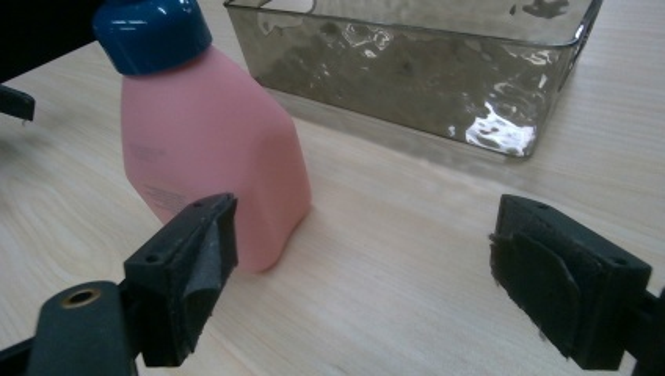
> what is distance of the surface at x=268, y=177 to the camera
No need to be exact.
0.16 meters
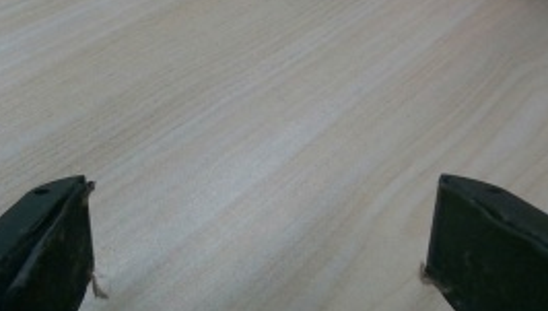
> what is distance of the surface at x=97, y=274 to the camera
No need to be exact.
0.12 meters
